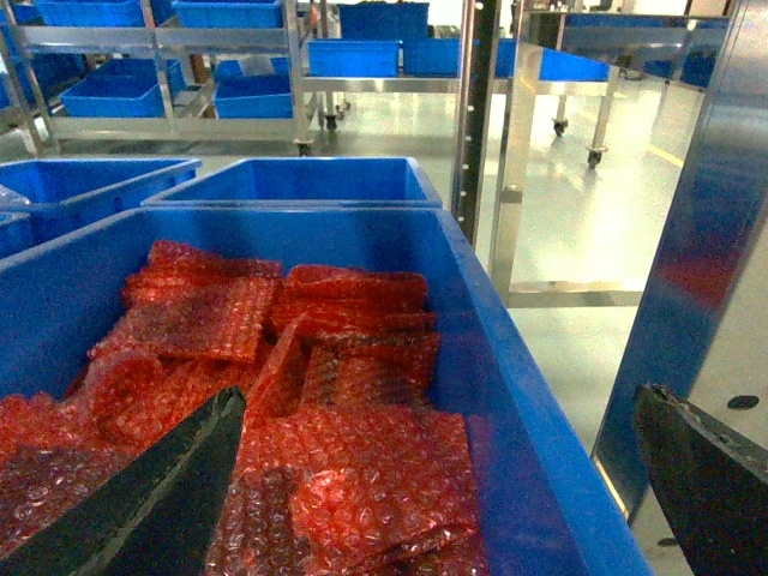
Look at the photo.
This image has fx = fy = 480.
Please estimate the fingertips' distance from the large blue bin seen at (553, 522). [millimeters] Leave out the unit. 79
